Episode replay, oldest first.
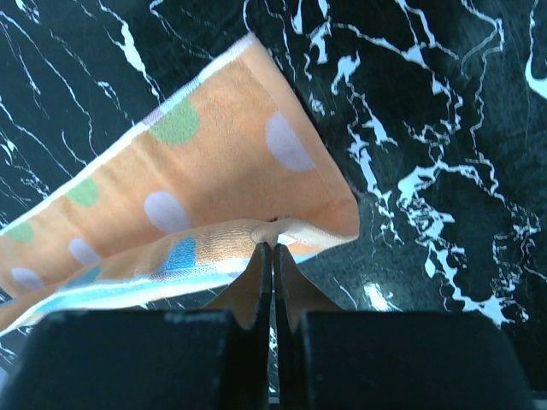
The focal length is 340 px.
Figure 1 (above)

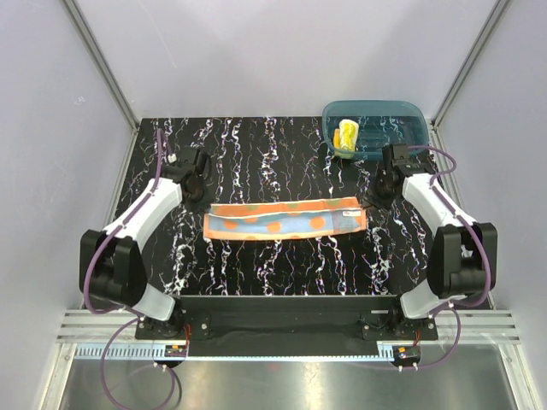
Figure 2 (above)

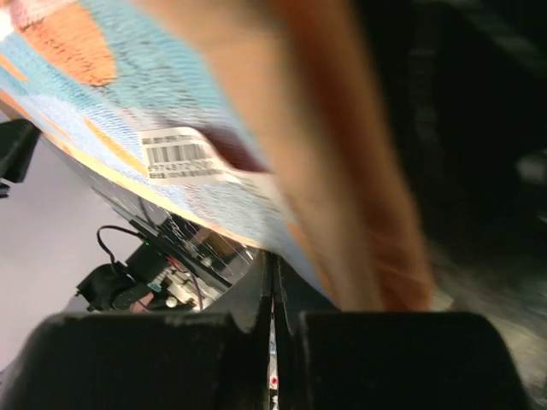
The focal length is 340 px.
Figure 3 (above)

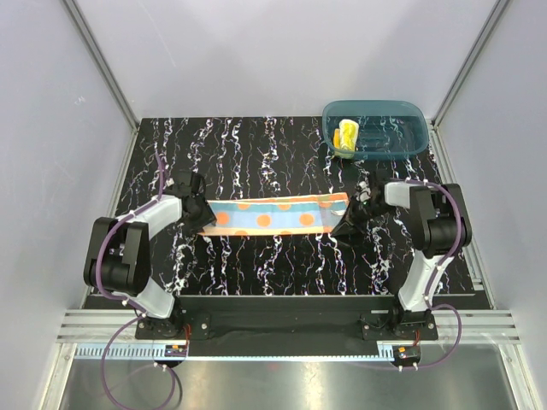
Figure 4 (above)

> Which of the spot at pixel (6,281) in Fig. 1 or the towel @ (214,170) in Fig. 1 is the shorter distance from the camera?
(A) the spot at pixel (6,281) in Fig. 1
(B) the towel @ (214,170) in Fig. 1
B
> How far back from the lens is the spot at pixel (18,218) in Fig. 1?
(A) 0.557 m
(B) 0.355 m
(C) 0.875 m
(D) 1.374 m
B
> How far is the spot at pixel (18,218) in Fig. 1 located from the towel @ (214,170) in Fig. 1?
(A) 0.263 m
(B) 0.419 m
A
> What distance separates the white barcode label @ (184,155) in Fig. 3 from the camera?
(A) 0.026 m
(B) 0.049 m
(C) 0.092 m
C
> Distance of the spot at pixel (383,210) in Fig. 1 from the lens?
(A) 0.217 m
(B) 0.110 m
A
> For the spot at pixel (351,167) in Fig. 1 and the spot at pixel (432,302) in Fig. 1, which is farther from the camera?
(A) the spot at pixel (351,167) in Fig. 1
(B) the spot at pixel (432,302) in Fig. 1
B
